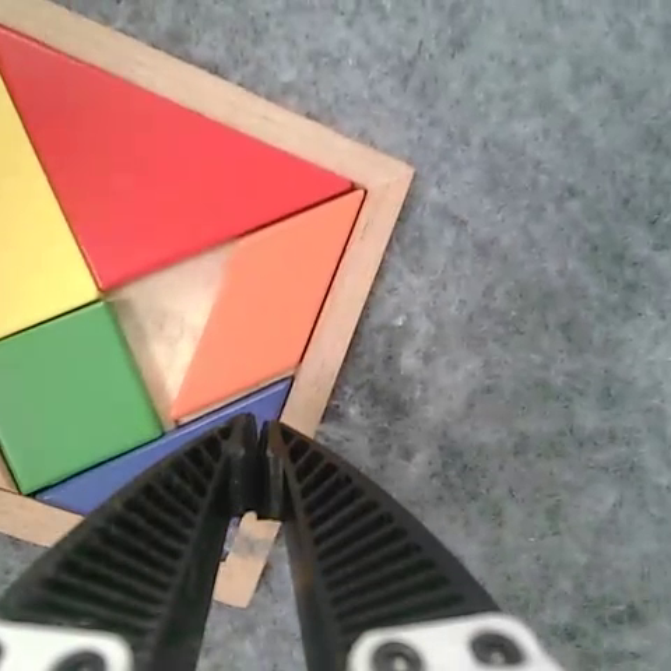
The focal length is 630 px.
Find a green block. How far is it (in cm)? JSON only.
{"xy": [59, 387], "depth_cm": 15.0}
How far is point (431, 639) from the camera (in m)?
0.074
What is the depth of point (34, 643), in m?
0.071
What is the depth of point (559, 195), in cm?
18.0
